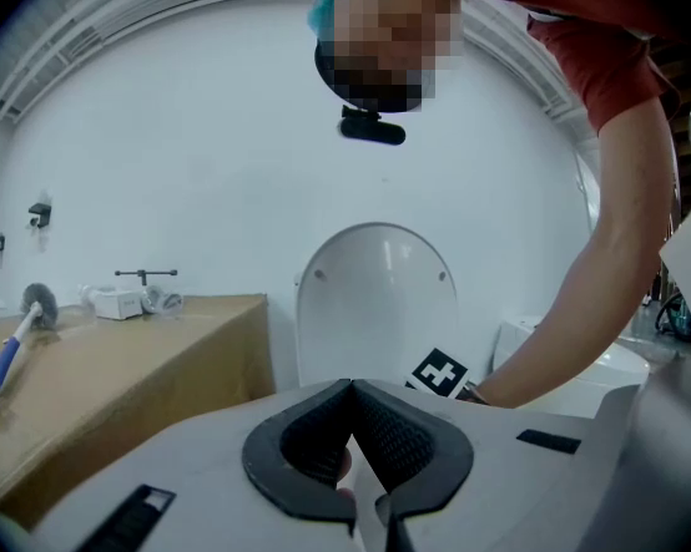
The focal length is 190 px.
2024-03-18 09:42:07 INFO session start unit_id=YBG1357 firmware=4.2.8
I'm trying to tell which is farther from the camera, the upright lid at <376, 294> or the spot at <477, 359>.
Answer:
The spot at <477, 359>
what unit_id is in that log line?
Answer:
The unit_id is YBG1357.
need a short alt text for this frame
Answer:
Gripper-camera view of a person leaning over in front of a raised white toilet lid, with a brush off to the left.
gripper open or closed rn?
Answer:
Tips together, looks closed
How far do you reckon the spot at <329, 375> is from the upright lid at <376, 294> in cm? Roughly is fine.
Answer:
19 cm
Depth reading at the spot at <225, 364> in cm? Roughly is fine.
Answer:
23 cm
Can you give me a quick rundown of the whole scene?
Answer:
A wrist or hand-held gripper camera looks toward a white toilet lid standing up against a white wall. A person in a red top, with a blurred face and a dark device on their head, leans in from above and reaches down on the right near a black and white marker. On the left, a round-headed brush and some small white items sit on a brown surface.
